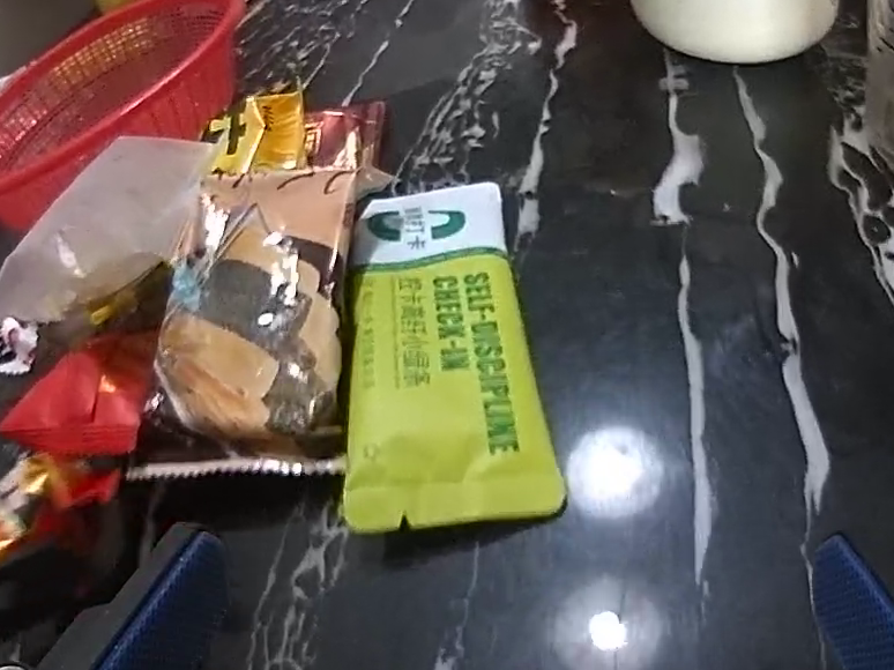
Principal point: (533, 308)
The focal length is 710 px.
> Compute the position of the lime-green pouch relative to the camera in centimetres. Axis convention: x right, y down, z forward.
(-2.0, 1.2, 18.7)
